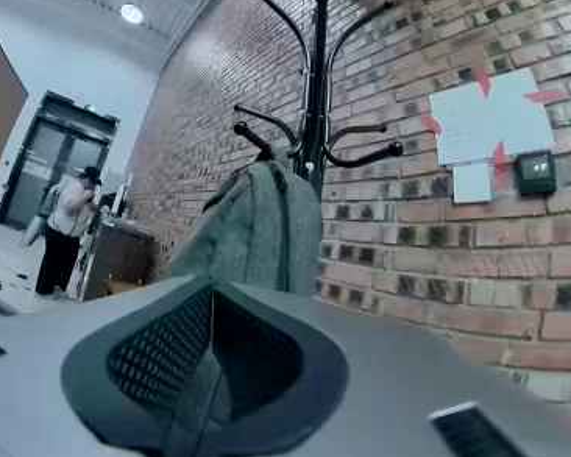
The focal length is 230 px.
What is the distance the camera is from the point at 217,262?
7.96 inches

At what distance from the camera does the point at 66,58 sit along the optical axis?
2.22 metres

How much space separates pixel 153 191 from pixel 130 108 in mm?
2662

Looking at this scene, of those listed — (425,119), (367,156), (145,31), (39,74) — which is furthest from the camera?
(145,31)

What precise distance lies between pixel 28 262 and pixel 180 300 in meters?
3.63

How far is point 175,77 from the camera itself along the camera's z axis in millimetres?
2712

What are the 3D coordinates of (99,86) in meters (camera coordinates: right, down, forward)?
(-3.300, -2.452, 2.821)

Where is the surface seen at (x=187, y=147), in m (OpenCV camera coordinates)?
(-0.784, -0.648, 1.724)

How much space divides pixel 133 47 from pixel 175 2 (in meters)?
1.31

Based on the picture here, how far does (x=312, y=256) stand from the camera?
220 millimetres

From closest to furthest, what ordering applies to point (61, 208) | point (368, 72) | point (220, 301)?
point (220, 301)
point (368, 72)
point (61, 208)

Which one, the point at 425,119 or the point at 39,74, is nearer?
the point at 425,119

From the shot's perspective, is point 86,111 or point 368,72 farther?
point 86,111

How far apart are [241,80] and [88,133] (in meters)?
3.59

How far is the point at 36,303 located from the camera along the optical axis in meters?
1.46

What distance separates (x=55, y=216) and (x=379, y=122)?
100.69 inches

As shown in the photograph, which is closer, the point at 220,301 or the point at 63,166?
the point at 220,301

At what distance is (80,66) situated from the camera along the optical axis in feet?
8.06

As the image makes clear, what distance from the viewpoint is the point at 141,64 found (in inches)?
128.66

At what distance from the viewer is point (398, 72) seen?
0.66m

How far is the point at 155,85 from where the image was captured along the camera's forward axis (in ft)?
11.75

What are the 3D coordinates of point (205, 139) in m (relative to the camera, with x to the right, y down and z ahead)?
(-0.564, -0.630, 1.535)

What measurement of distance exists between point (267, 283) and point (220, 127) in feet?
4.81
